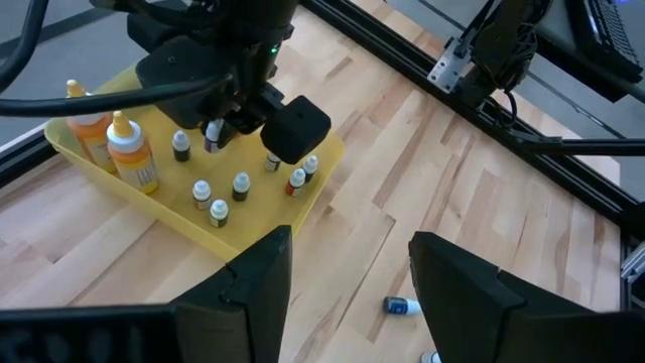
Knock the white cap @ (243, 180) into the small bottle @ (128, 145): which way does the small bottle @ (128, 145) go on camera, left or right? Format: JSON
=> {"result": "left"}
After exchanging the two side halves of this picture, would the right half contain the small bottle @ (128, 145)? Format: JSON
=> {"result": "yes"}
